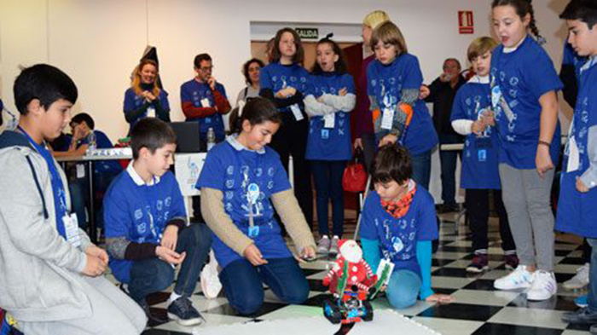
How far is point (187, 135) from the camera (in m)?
4.44
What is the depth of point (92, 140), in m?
4.62
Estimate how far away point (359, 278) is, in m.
2.27
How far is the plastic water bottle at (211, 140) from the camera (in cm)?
481.6
